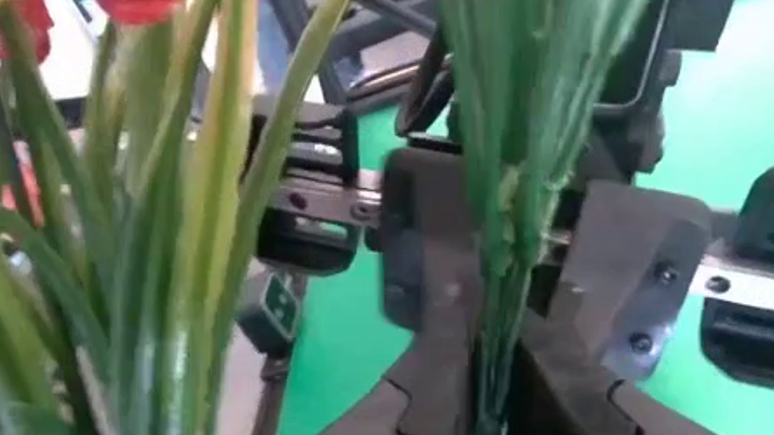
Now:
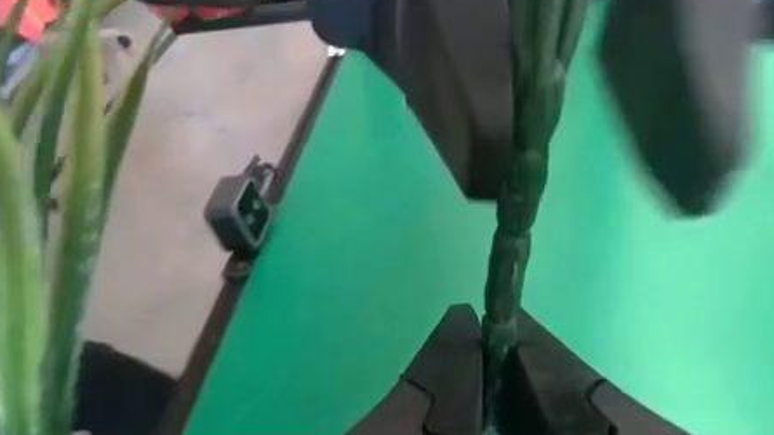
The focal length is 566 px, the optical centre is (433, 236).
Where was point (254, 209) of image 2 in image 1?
[282, 304]
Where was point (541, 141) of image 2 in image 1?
moved
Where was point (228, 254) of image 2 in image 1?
[263, 356]
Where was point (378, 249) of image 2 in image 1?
hidden
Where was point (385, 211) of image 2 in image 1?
hidden
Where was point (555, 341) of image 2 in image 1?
on the gripper
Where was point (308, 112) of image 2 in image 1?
hidden
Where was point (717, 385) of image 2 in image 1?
out of view
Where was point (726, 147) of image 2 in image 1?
moved
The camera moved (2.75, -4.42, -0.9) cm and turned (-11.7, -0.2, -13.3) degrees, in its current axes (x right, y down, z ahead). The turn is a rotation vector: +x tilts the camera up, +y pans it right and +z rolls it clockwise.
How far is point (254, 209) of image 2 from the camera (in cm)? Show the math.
Same point in image 1: (282, 304)
Lens distortion: small
Corrected for the turn = (282, 304) rotated by (11.7, 0.2, 13.3) degrees = (286, 153)
Disparity in y = 153 - 209 = -56 px
Pixels from centre = 153 - 236 = -83 px
Depth = (focal length * move down - pixels from centre * move ahead) / disparity = (566 * (-4.42) - (-83) * (-0.9)) / (-56) = (-2501.72 - 74.7) / (-56) = -2576.42 / (-56) = 46.0 cm
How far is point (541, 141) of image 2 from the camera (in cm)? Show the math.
Same point in image 1: it moved, so can't triangulate
Estimated depth ~ 8.8 cm
